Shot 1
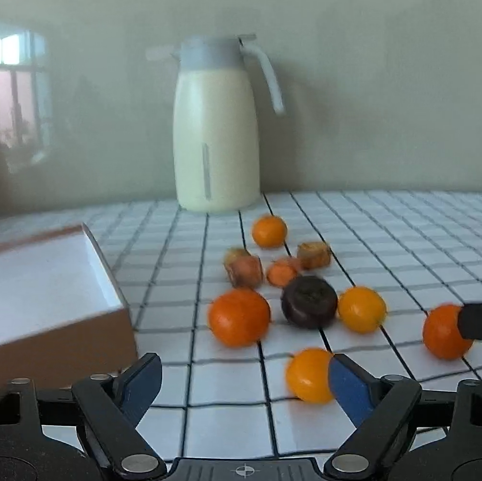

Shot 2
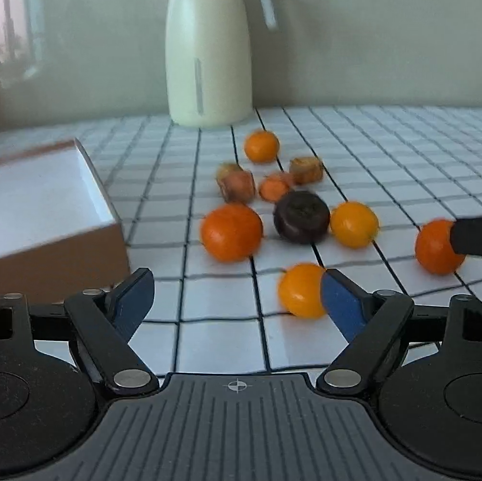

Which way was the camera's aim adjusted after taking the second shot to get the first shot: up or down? up
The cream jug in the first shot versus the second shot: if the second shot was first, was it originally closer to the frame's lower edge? no
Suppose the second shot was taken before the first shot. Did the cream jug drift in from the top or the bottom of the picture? the top
